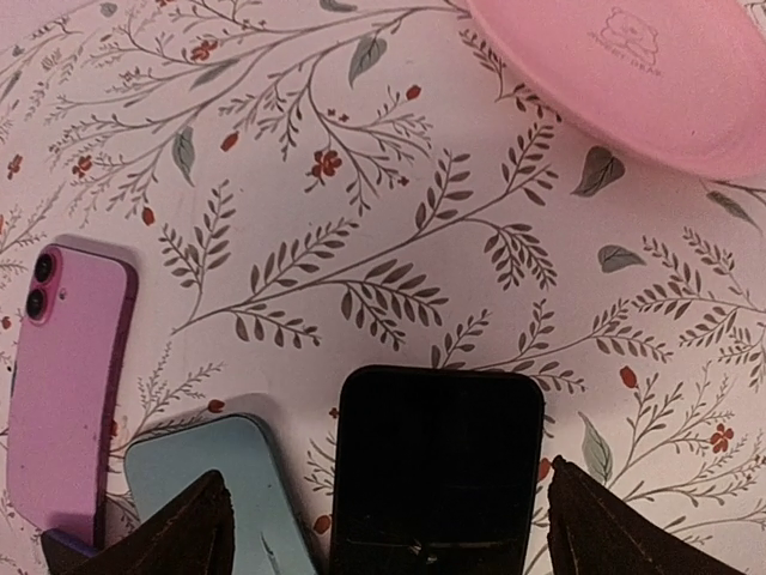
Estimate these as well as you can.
Robot, how far up or down in your own frame do you need to shift to line up with the pink plate located at (658,77) (cm)?
Offset is 11.6 cm up.

Work out how the tool tip must move in its own frame to touch the pink phone located at (80,298). Answer in cm.
13.8 cm left, 1.8 cm up and 7.0 cm forward, gripper frame.

Which way to the black phone located at (437,461) from the tool tip, left or right?
Right, judging by the image.

Are you pointing at the teal phone located at (232,443) closely enough that the miss is under 3 cm?
nope

